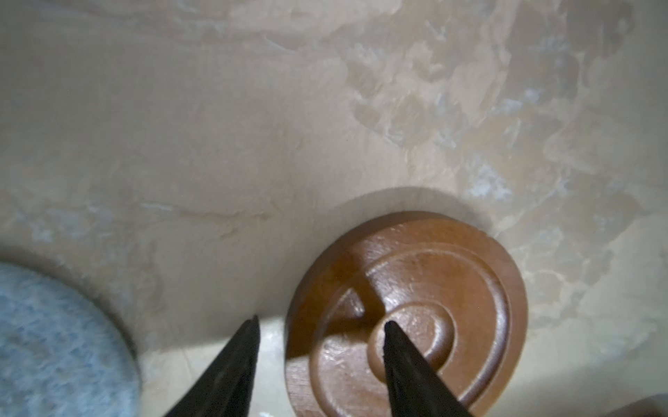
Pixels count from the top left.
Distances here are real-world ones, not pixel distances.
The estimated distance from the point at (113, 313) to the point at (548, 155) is 19 cm.
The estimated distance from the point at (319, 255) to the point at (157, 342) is 7 cm.
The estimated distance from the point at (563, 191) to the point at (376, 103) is 10 cm.
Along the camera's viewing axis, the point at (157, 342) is 9 cm out.
